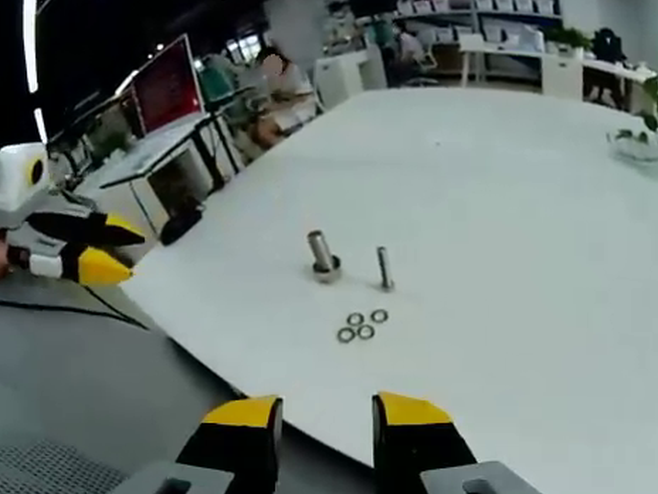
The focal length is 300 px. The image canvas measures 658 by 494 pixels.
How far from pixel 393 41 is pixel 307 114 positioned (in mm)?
2374

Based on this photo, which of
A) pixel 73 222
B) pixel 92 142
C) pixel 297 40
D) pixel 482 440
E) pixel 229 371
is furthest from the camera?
pixel 297 40

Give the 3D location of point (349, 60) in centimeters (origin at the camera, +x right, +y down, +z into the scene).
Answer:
(28.1, -232.9, 322.4)

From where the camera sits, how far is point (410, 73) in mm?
3798

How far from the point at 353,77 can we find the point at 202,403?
3.847 metres

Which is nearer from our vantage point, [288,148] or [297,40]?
[288,148]

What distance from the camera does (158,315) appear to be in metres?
0.415

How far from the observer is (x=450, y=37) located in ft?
12.540

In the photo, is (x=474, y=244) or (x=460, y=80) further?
(x=460, y=80)

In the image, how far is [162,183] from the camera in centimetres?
203.3

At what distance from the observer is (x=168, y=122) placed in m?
0.764

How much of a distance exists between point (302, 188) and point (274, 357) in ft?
1.224

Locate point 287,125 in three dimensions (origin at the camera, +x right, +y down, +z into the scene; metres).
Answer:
(-0.335, -1.009, 2.333)

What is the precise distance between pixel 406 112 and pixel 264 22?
5.207 m

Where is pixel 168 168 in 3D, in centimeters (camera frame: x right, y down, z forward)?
(-122.7, -62.5, 202.4)

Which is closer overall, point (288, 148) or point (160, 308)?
point (160, 308)

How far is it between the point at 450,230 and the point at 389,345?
0.190 metres

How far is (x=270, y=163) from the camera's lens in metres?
0.769

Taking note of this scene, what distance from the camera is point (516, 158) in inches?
19.27

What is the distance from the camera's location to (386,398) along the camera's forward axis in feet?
0.304

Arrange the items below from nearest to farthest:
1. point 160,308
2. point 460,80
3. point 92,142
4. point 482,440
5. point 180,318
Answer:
1. point 482,440
2. point 180,318
3. point 160,308
4. point 92,142
5. point 460,80

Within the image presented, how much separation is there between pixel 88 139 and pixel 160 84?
4093 millimetres

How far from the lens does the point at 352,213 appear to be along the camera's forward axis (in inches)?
18.80
